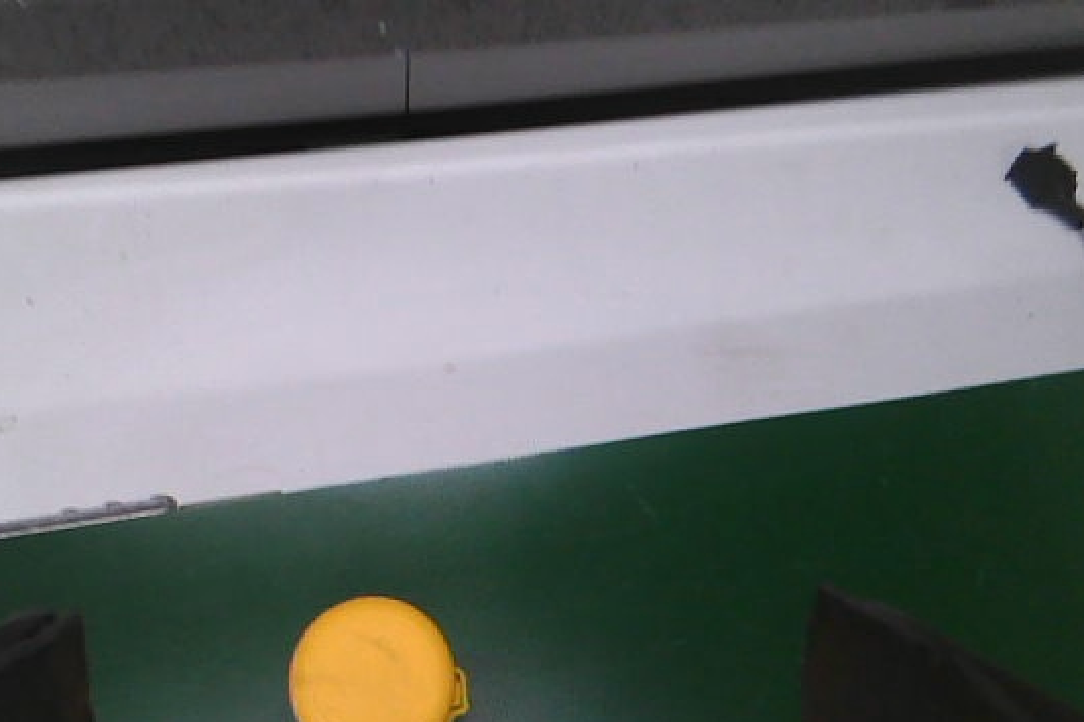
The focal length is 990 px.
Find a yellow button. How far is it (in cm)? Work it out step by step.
Location: (377, 682)
Endpoints: (297, 719), (448, 643)
Size in pixels = √((448 - 297)² + (719 - 643)²) = 169 px
Physical size ≈ 4.0 cm
Distance = focal length · physical size / size in pixels = 990 · 4.0 / 169 = 23.4 cm
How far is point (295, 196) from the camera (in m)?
0.449
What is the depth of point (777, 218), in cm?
45.7
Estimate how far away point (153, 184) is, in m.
0.448
